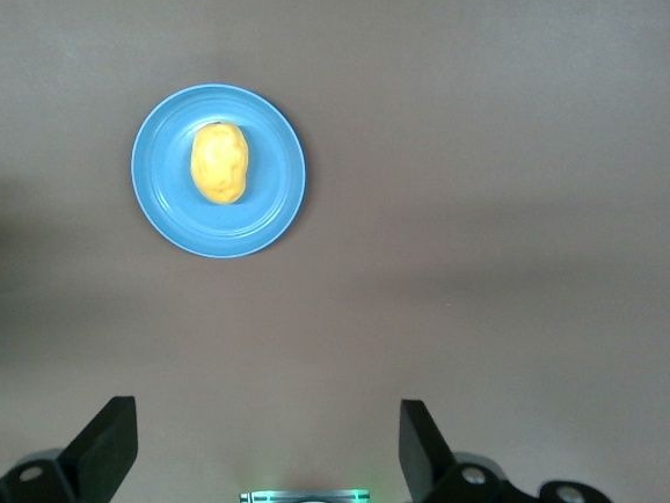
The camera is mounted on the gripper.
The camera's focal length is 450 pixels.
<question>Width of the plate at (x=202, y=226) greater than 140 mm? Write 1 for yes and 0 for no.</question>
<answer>1</answer>
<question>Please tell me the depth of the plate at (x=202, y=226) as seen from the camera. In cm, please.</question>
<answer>From the viewpoint of this photo, the plate at (x=202, y=226) is 54.5 cm away.</answer>
